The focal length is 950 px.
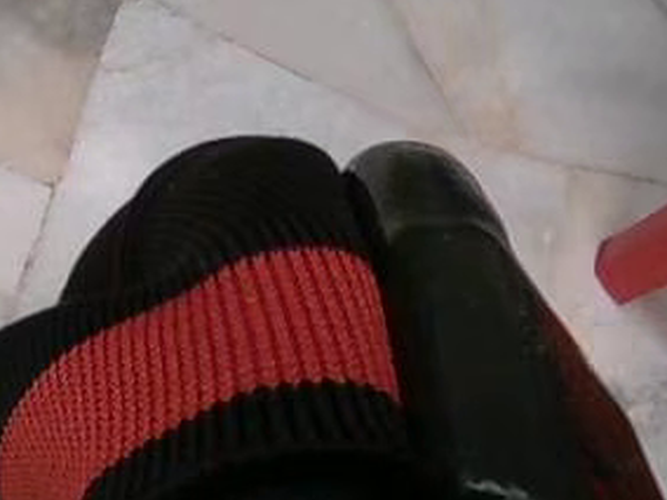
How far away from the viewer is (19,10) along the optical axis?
0.860 metres

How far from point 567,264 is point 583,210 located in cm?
5.3

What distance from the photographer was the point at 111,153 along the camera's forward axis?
825 mm

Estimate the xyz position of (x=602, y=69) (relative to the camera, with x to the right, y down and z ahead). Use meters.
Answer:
(0.243, -0.165, 0.895)

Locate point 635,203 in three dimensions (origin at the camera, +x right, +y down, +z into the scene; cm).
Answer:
(26.1, -4.1, 85.9)

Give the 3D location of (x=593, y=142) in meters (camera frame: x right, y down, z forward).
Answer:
(0.228, -0.096, 0.872)

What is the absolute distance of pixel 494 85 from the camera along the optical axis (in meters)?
0.879

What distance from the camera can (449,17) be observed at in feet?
2.942

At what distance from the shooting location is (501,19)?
0.900 m

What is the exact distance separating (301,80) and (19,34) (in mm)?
268

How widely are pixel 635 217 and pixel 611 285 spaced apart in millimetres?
72

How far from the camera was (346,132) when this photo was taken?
852 mm

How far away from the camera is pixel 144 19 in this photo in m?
0.869

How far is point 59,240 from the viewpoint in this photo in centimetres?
79.4

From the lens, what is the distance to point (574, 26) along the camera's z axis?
905 millimetres
